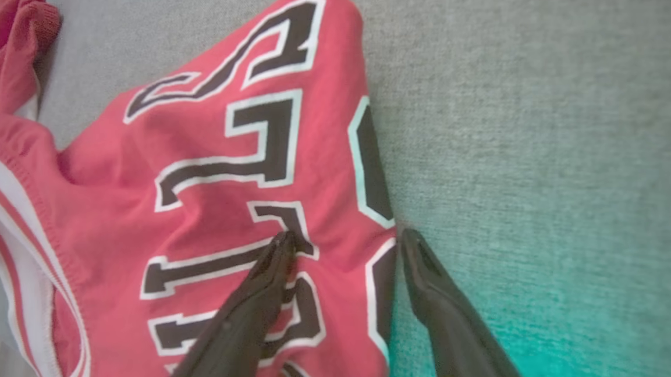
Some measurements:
Prompt: If I'm looking through this camera, how far away is the point at (478, 217)?
A: 3.5 cm B: 5.5 cm C: 13.0 cm D: 8.4 cm
Response: D

Prompt: How far is the point at (461, 40) away from the point at (478, 217)?
A: 5.8 cm B: 18.3 cm C: 10.3 cm D: 32.3 cm
Response: A

Prompt: Please give distance of the point at (538, 9) from the point at (497, 176).
A: 5.4 cm B: 10.2 cm
Response: A

Prompt: Work out how far the point at (81, 5) is from the camera's viewpoint.
A: 25.6 cm B: 7.5 cm C: 17.0 cm D: 11.3 cm
Response: A

Prompt: Let me check the distance from the point at (109, 35) to the point at (81, 5).
A: 2.1 cm B: 18.8 cm C: 4.4 cm D: 9.1 cm
Response: D

Prompt: Can you tell if the point at (497, 176) is closer to the camera than the point at (109, 35)?
A: Yes B: No
Response: A

